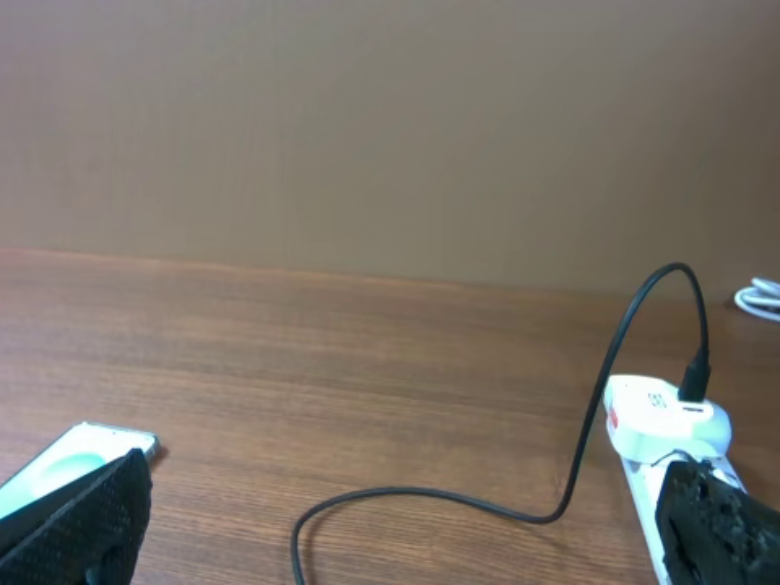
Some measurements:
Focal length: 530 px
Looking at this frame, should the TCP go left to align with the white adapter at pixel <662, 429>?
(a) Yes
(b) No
(b)
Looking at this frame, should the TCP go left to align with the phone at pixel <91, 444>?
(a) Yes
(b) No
(a)
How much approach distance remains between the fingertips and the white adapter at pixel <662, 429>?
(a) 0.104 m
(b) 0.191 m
(b)
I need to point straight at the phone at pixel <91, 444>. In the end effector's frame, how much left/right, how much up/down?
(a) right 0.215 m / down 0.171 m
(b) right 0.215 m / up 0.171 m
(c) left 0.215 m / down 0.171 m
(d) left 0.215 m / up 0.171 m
(c)
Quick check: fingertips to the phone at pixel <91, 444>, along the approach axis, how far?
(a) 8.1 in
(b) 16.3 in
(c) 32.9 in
(a)
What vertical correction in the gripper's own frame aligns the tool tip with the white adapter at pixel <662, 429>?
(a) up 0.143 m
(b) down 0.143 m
(b)
